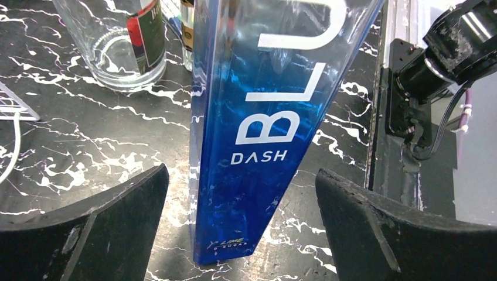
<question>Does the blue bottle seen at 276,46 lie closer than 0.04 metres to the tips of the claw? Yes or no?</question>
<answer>no</answer>
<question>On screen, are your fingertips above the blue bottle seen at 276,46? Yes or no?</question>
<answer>no</answer>
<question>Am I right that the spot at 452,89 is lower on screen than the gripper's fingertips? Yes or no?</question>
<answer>no</answer>
